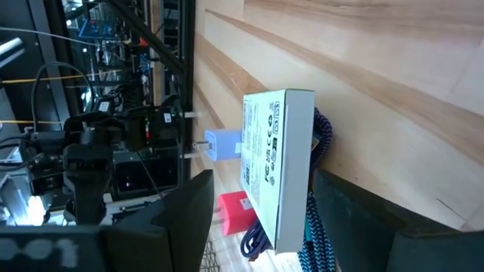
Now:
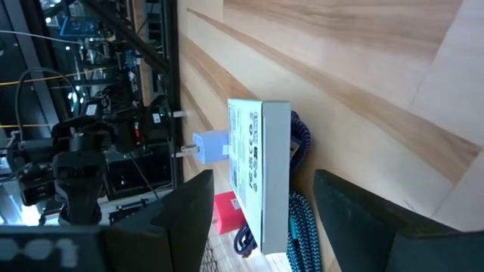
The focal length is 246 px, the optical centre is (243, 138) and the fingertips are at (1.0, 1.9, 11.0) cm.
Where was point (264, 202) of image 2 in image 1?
[281, 195]
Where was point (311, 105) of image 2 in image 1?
[334, 99]
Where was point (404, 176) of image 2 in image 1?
[438, 172]
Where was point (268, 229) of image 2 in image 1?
[284, 225]
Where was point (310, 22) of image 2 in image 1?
[337, 13]
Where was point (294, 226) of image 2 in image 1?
[309, 226]
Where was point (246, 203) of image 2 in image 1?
[260, 200]
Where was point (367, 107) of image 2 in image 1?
[398, 99]
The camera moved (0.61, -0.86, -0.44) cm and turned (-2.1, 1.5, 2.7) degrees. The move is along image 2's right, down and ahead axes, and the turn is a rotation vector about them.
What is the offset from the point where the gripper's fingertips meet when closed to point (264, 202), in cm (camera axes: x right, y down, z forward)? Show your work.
Same point in image 1: (281, 195)
Lens distortion: small
Corrected for the turn = (281, 195) rotated by (2.1, -1.5, -2.7) degrees = (277, 184)
Parallax in y = 184 - 202 = -18 px
Pixels from centre = 184 - 138 = 46 px
Depth = (focal length * move down - pixels from centre * move ahead) / parallax = (246 * (-0.86) - 46 * (-0.44)) / (-18) = (-211.56 - (-20.24)) / (-18) = -191.32 / (-18) = 10.6 cm
Right of the camera = (x - centre x) * depth / focal length = (264 - 243) * 10.6 / 246 = 0.9 cm
Down from the camera = (y - centre y) * depth / focal length = (202 - 138) * 10.6 / 246 = 2.8 cm
From the fingertips = (right, down, depth) - fingertips = (0.9, 2.8, 10.6) - (1.0, 1.9, 11.0) = (-0.1, 0.9, -0.4) cm
Would closing now pinch that exact spot? yes
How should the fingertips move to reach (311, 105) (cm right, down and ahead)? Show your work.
Same point in image 1: (334, 99)
Lens distortion: small
Corrected for the turn = (334, 99) rotated by (2.1, -1.5, -2.7) degrees = (325, 86)
Parallax in y = 86 - 105 = -19 px
Pixels from centre = 86 - 138 = -52 px
Depth = (focal length * move down - pixels from centre * move ahead) / parallax = (246 * (-0.86) - (-52) * (-0.44)) / (-19) = (-211.56 - 22.88) / (-19) = -234.44 / (-19) = 12.3 cm
Right of the camera = (x - centre x) * depth / focal length = (311 - 243) * 12.3 / 246 = 3.4 cm
Down from the camera = (y - centre y) * depth / focal length = (105 - 138) * 12.3 / 246 = -1.7 cm
From the fingertips = (right, down, depth) - fingertips = (3.4, -1.7, 12.3) - (1.0, 1.9, 11.0) = (2.4, -3.6, 1.3) cm
Would closing now pinch that exact spot? no
